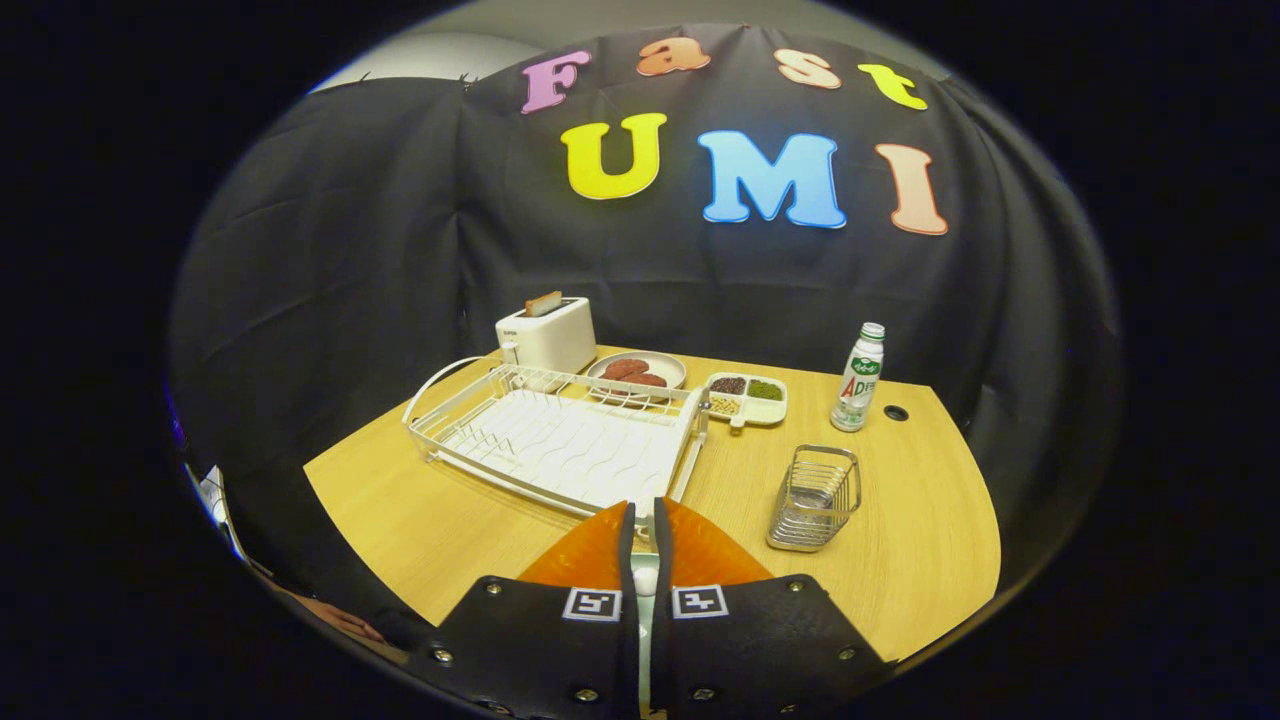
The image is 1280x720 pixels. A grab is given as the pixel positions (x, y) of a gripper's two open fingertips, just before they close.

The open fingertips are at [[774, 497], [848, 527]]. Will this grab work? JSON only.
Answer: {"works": true}

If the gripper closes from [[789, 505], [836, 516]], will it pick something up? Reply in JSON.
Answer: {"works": false, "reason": "too_narrow"}

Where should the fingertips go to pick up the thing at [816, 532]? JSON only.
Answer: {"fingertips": [[772, 502], [851, 518]]}

